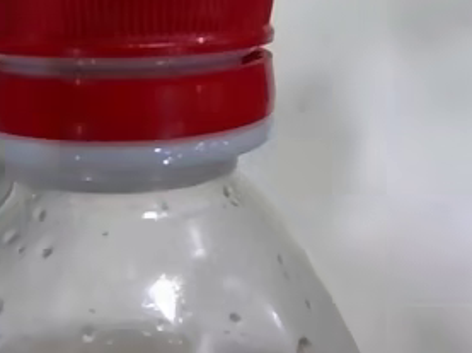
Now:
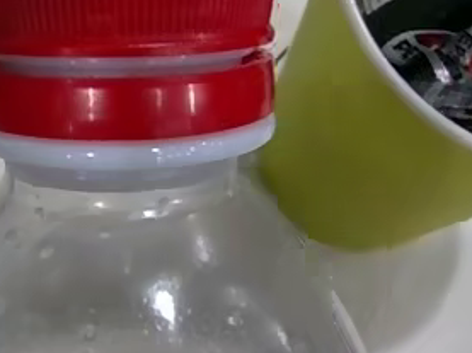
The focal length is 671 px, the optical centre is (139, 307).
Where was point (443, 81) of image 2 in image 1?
out of view
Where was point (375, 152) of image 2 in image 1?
out of view
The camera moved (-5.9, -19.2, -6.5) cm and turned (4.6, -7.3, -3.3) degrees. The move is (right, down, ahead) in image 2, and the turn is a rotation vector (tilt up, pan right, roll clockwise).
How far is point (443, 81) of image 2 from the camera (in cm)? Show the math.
Match in image 1: out of view, so can't triangulate
Depth by eye: about 36.0 cm
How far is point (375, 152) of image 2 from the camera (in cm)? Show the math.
Match in image 1: out of view, so can't triangulate
Depth by eye: about 33.6 cm
